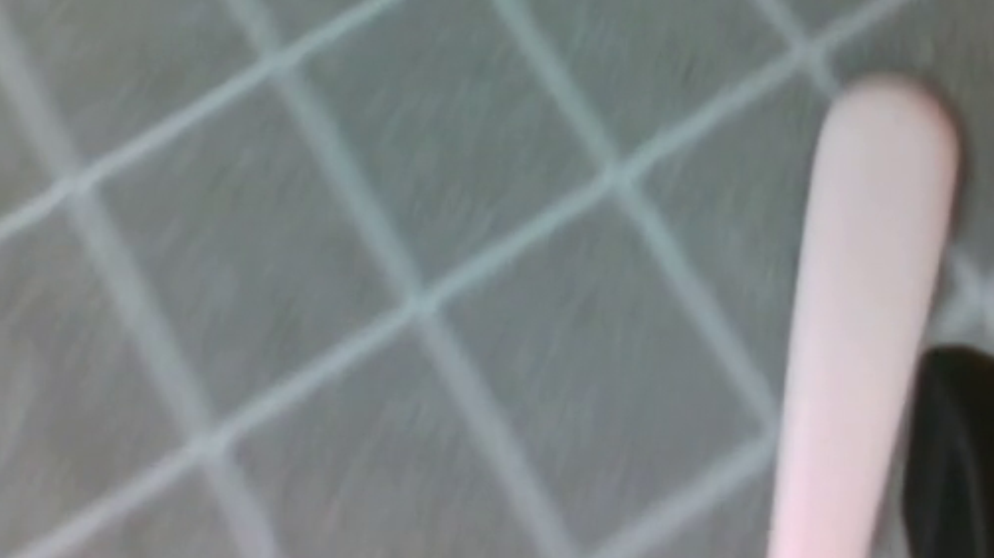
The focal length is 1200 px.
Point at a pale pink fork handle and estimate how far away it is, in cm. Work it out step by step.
Pixel: (886, 167)
Endpoints: (794, 314), (921, 332)
Size in pixels = sqrt((921 - 794)**2 + (332 - 314)**2) = 128 px
True size ~ 2.1 cm
Distance from the camera = focal length * true size / size in pixels = 1200 * 2.1 / 128 = 19.7 cm
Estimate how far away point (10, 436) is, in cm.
20.0
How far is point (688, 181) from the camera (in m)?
0.212
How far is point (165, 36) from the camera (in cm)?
21.8
